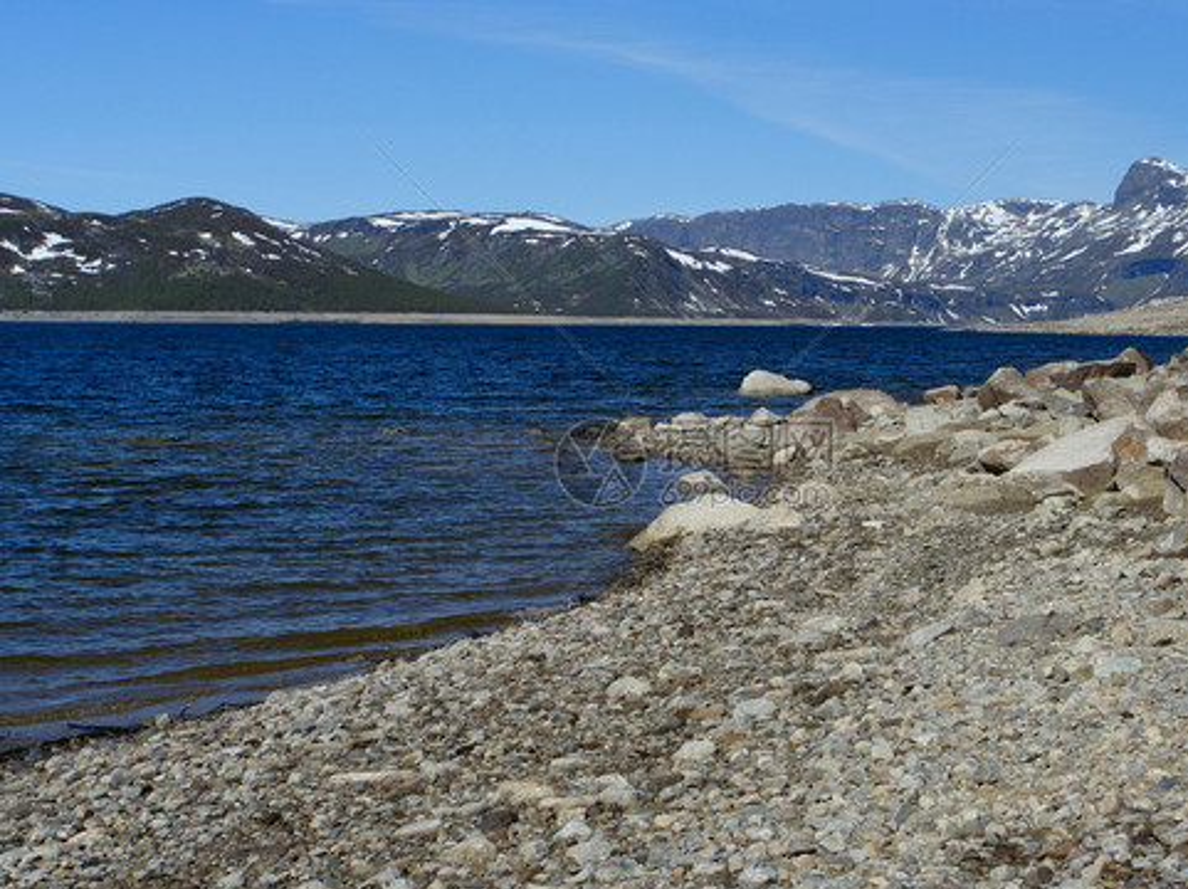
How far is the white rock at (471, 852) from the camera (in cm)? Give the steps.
Endpoints: (452, 866), (492, 842)
Physical size ≈ 32.0 cm
Size in pixels = √((492 - 452)² + (866 - 842)²) = 47 px
Focal length ≈ 1170 px
Depth = focal length × physical size / size in pixels = 1170 × 32.0 / 47 = 796.6 cm
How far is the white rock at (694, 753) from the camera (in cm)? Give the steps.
Endpoints: (672, 758), (716, 746)
Physical size ≈ 38.4 cm
Size in pixels = √((716 - 672)² + (758 - 746)²) = 46 px
Depth = focal length × physical size / size in pixels = 1170 × 38.4 / 46 = 976.7 cm
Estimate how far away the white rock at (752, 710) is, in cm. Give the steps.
Endpoints: (733, 711), (776, 709)
Physical size ≈ 38.4 cm
Size in pixels = √((776 - 733)² + (711 - 709)²) = 43 px
Depth = focal length × physical size / size in pixels = 1170 × 38.4 / 43 = 1044.8 cm
